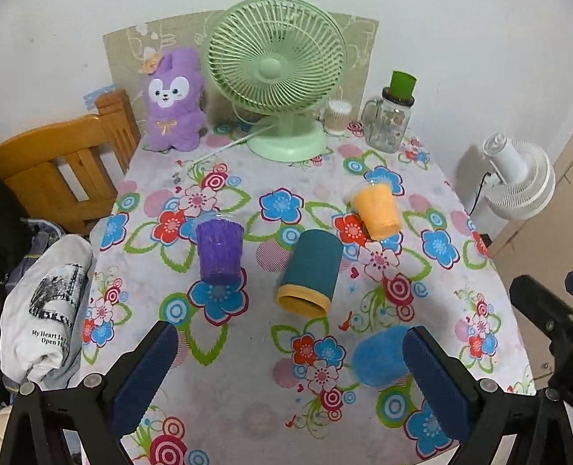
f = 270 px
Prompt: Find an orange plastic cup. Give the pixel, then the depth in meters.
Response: (375, 212), 0.40 m

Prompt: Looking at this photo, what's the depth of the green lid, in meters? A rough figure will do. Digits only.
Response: 0.46

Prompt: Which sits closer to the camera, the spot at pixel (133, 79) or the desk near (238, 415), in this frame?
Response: desk near (238, 415)

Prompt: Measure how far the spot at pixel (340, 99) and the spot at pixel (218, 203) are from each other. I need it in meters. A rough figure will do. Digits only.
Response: 0.41

